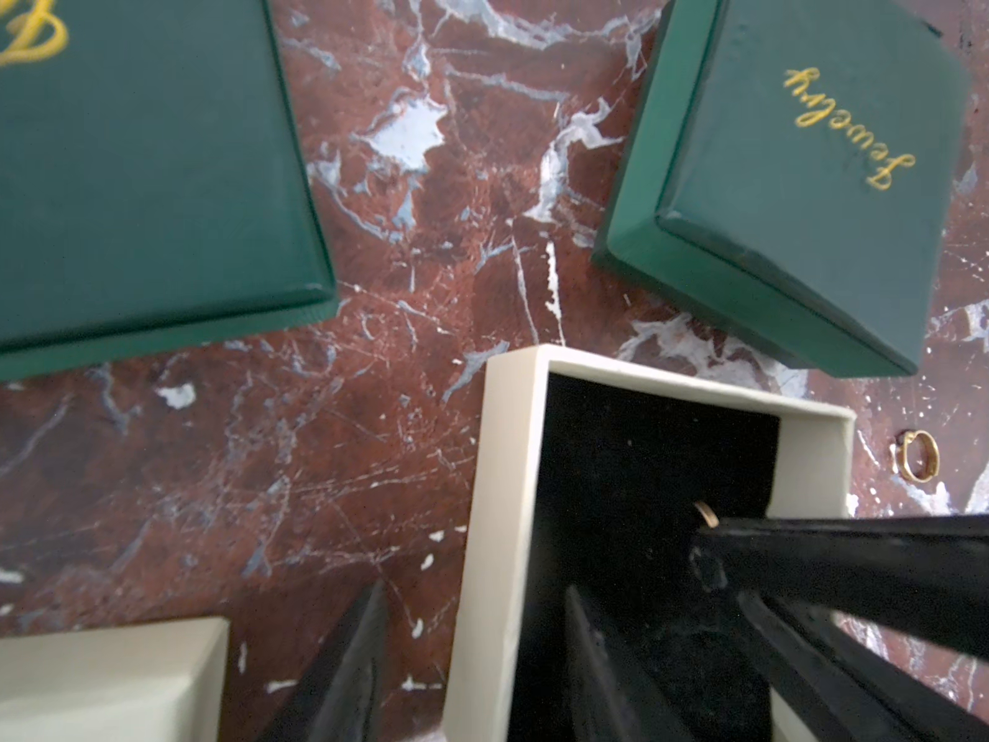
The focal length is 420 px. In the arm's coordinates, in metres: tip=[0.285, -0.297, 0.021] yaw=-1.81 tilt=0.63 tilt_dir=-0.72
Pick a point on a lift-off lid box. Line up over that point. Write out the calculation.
Lift-off lid box: at (505, 485)
Spot straight below the gripper: (479, 609)
Error right in the image ≈ 0.002 m
Error up in the image ≈ 0.028 m
Image right, in the arm's axes = (cos(yaw), sin(yaw)) = (cos(-1.81), sin(-1.81)) = (-0.237, -0.972)
Image up, in the arm's axes = (-sin(yaw), cos(yaw)) = (0.972, -0.237)
Move = error right · image right + error up · image up = 0.002 · (-0.237, -0.972) + 0.028 · (0.972, -0.237) = (0.027, -0.009) m
New position = tip + move = (0.285, -0.297) + (0.027, -0.009) = (0.312, -0.306) m
Distance to move = √(0.027² + (-0.009)²) = 0.028 m
Lined up before moving (within 0.02 m)? 0.028 ≥ 0.02, so no
